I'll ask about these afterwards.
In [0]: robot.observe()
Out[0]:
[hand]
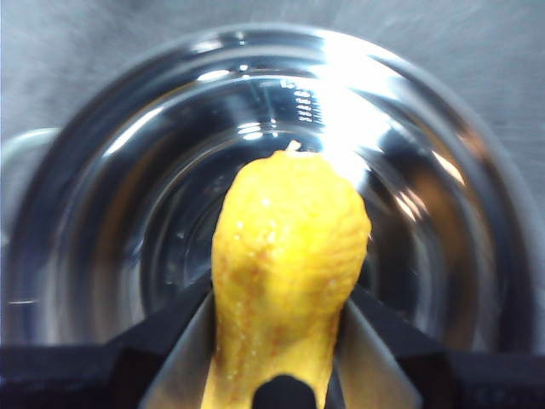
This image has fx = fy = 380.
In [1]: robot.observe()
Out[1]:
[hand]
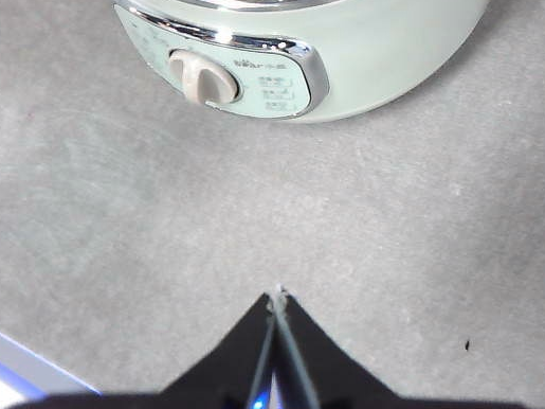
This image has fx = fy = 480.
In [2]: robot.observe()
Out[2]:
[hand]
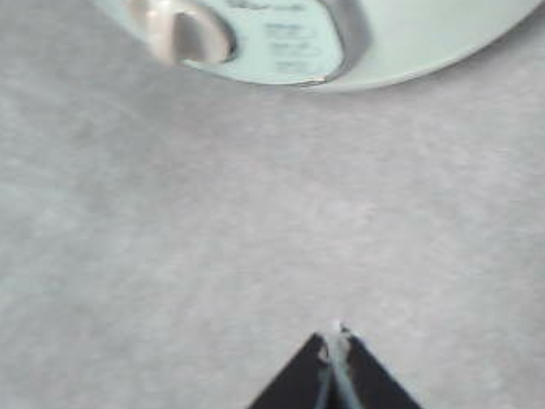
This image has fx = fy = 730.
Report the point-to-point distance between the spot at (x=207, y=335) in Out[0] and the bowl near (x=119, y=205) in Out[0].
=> The 3D distance between the spot at (x=207, y=335) in Out[0] and the bowl near (x=119, y=205) in Out[0] comes to 15.4 centimeters.
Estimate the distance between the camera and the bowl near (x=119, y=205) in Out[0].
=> The bowl near (x=119, y=205) in Out[0] lies at roughly 21.7 centimeters from the camera.
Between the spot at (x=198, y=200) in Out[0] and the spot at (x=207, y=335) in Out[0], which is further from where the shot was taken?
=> Looking at the spot at (x=207, y=335) in Out[0] and the spot at (x=198, y=200) in Out[0], the one further back is the spot at (x=198, y=200) in Out[0].
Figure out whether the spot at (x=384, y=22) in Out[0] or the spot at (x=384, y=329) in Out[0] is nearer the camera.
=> Comparing how far the spot at (x=384, y=329) in Out[0] and the spot at (x=384, y=22) in Out[0] are from the camera, the nearer is the spot at (x=384, y=329) in Out[0].
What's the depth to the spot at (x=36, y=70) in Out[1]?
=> The range from the camera to the spot at (x=36, y=70) in Out[1] is 38.5 centimeters.
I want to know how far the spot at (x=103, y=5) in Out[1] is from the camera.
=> From the look of it, the spot at (x=103, y=5) in Out[1] is 39.0 centimeters from the camera.
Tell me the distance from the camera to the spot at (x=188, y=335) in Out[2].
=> From the lens, the spot at (x=188, y=335) in Out[2] is about 32.3 centimeters away.
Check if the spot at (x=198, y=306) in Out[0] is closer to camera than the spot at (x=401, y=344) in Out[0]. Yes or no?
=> No.
